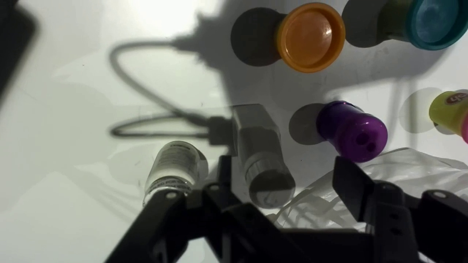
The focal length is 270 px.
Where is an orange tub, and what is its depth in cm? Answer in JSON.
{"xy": [310, 38], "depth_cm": 20.7}
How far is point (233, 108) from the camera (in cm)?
27.5
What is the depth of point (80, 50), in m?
0.244
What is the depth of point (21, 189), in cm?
29.2
